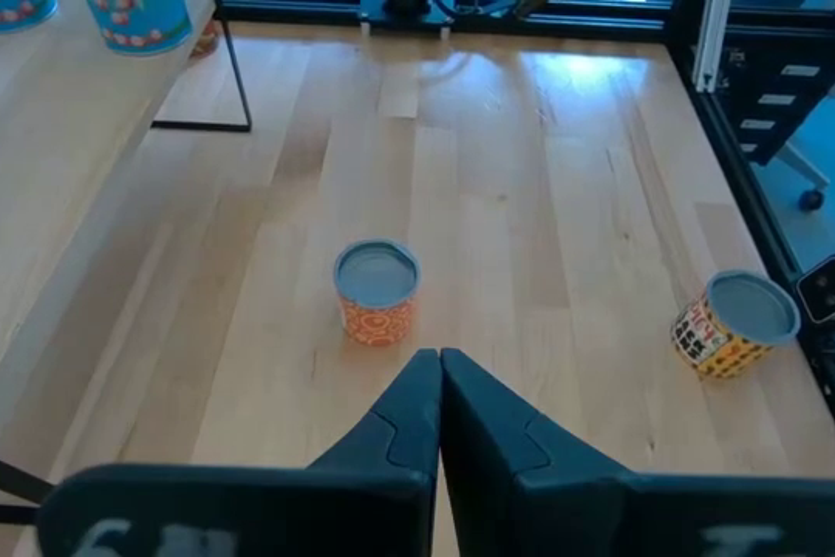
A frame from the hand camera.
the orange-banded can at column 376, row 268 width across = 5.7 cm.
